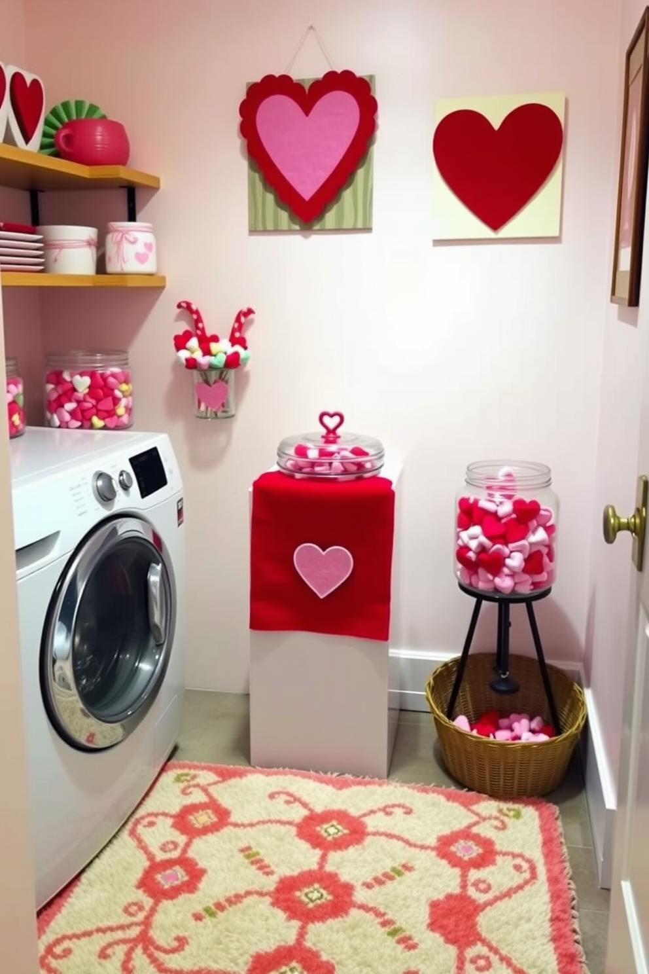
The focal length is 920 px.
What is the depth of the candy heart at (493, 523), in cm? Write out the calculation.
Edges: (492, 513), (492, 540)
Actual span ≈ 6.8 cm
Span in the image = 540 - 513 = 27 px
Distance from the camera = focal length × actual span / span in the image = 920 × 6.8 / 27 = 231.7 cm
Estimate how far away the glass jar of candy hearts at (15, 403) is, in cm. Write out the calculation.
Edges: (13, 358), (18, 437)
Actual span ≈ 20.8 cm
Span in the image = √((18 - 13)² + (437 - 358)²) = 79 px
Distance from the camera = focal length × actual span / span in the image = 920 × 20.8 / 79 = 242.2 cm
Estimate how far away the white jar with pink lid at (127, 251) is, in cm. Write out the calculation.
Edges: (130, 222), (130, 274)
Actual span ≈ 15.0 cm
Span in the image = 274 - 222 = 52 px
Distance from the camera = focal length × actual span / span in the image = 920 × 15.0 / 52 = 265.4 cm
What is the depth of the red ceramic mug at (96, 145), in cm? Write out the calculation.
Edges: (54, 143), (129, 143)
Actual span ≈ 20.6 cm
Span in the image = 129 - 54 = 75 px
Distance from the camera = focal length × actual span / span in the image = 920 × 20.6 / 75 = 252.7 cm
